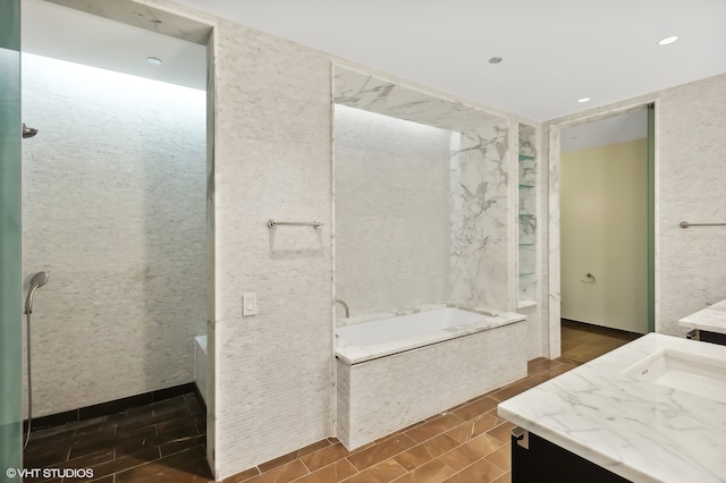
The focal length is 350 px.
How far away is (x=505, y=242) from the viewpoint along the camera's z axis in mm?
3295

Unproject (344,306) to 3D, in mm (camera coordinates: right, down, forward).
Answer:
(-163, 567, 3010)

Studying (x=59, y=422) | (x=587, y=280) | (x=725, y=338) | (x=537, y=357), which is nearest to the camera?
(x=725, y=338)

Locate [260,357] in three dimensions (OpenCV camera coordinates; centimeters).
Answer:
(-58, 65, 194)

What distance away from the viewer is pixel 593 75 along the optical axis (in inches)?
99.7

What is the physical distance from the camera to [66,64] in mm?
2344

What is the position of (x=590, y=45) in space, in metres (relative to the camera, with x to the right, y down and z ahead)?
(1.39, -1.20, 2.12)

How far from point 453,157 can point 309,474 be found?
10.3ft

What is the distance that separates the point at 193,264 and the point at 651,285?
3916mm

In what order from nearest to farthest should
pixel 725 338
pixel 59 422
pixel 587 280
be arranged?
1. pixel 725 338
2. pixel 59 422
3. pixel 587 280

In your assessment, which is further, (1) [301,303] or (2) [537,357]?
(2) [537,357]

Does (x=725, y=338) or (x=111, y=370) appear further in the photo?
(x=111, y=370)

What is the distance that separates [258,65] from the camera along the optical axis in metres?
1.95

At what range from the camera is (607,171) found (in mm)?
4562

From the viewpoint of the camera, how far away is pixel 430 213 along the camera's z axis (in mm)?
3643

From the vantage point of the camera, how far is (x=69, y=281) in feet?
7.73

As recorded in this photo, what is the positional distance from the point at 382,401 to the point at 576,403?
147 cm

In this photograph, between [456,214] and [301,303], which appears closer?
[301,303]

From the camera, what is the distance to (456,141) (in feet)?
12.2

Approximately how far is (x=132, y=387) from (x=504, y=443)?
8.65ft

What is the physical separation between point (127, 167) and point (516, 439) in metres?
2.87

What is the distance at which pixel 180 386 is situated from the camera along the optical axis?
2771mm

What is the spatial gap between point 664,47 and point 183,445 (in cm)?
386
